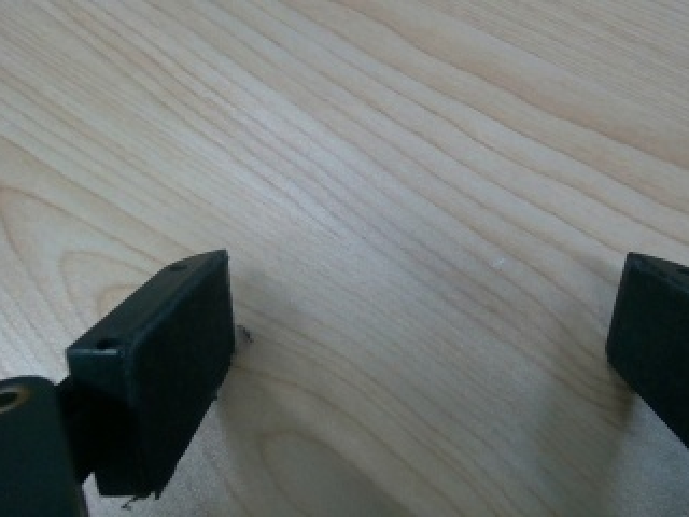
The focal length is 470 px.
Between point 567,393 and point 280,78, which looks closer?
point 567,393

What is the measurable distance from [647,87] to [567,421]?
10.3 centimetres

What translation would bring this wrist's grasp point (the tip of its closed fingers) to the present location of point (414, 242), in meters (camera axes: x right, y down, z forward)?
(0.001, -0.010, 0.003)

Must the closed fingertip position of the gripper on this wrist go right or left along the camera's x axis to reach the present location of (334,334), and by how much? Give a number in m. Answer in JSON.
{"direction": "left", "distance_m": 0.018}

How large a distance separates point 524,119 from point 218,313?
99 millimetres

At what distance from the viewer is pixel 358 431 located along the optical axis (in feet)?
0.321

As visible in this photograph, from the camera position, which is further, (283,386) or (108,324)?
(283,386)

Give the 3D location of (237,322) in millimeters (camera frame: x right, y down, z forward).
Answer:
(-24, 15, 109)

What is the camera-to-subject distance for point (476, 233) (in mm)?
115

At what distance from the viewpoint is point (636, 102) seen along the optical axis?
0.428 feet

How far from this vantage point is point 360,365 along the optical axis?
0.103 m

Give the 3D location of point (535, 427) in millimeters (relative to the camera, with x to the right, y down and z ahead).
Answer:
(40, 36, 96)

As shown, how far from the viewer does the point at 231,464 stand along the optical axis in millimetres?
97

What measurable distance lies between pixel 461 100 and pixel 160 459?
11.7 cm

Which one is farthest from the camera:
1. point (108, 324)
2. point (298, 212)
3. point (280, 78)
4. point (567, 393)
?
point (280, 78)

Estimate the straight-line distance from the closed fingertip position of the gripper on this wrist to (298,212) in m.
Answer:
0.034

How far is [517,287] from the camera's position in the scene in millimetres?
108

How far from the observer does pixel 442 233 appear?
0.115m

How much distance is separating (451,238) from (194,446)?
7.4 cm

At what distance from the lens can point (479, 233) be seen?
11.5cm

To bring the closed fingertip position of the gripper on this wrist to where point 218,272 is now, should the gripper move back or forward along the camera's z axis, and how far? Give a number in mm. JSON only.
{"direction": "back", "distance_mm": 25}

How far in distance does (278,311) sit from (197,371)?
0.109 feet

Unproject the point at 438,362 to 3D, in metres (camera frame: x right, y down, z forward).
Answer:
(0.021, 0.023, 0.102)

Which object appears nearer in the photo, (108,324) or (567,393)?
(108,324)

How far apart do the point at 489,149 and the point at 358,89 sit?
1.68 inches

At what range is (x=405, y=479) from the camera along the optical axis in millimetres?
94

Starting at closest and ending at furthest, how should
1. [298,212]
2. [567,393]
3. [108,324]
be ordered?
[108,324], [567,393], [298,212]
